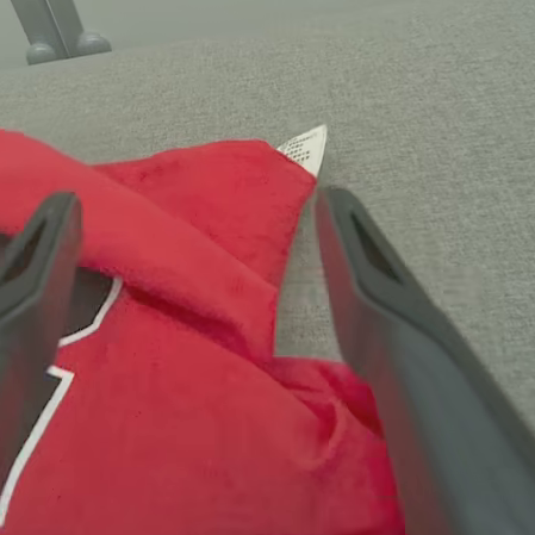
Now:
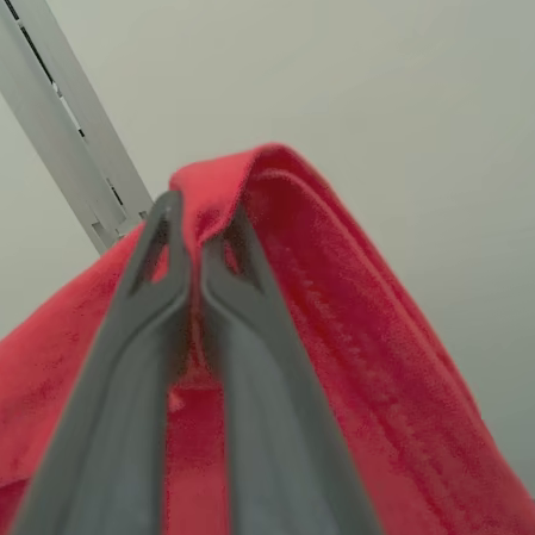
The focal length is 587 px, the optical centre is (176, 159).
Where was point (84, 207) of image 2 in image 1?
out of view
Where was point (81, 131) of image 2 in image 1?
out of view
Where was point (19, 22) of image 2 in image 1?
out of view
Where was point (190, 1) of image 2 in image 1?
out of view
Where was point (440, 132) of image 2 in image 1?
out of view
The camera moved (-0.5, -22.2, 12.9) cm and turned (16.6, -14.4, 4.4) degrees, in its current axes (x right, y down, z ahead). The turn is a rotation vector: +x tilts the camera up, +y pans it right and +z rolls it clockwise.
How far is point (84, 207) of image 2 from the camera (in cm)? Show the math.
Match in image 1: out of view, so can't triangulate
Estimated depth ~ 54.6 cm
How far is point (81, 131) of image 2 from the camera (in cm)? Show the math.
Match in image 1: out of view, so can't triangulate
Estimated depth ~ 51.0 cm
